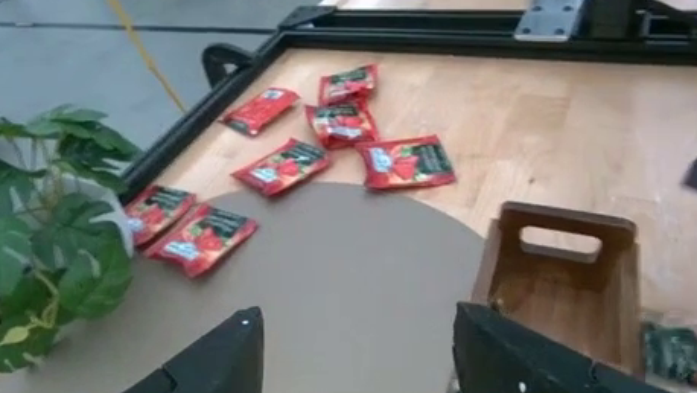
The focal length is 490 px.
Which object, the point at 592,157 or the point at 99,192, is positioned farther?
the point at 592,157

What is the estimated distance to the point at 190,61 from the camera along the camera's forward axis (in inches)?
111.86

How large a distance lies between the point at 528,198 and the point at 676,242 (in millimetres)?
96

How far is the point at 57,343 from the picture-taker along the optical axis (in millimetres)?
340

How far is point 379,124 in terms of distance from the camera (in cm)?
49.0

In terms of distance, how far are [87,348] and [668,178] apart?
441 mm

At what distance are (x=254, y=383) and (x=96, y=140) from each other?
294mm

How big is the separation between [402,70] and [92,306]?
1.330 ft

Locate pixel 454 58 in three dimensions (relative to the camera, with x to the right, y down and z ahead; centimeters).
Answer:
(11.5, -15.0, 56.4)

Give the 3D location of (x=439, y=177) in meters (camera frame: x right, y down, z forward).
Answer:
(0.073, -0.015, 0.413)

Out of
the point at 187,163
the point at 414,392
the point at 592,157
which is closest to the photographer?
the point at 414,392

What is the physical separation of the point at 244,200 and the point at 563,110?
296 millimetres

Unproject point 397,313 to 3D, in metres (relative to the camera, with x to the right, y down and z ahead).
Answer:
(0.032, 0.077, 0.323)

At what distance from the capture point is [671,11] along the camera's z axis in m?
0.479

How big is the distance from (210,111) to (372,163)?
0.714ft

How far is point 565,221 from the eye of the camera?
0.934 ft

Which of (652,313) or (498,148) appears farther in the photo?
(498,148)

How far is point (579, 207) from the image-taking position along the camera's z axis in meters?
0.370

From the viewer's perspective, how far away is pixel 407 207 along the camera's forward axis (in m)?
0.396

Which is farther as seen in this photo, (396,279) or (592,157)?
(592,157)

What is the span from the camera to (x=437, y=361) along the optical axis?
0.293 m

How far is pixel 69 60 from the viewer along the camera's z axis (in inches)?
125.55

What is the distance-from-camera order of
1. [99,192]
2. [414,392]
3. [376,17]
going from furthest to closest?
[376,17], [99,192], [414,392]
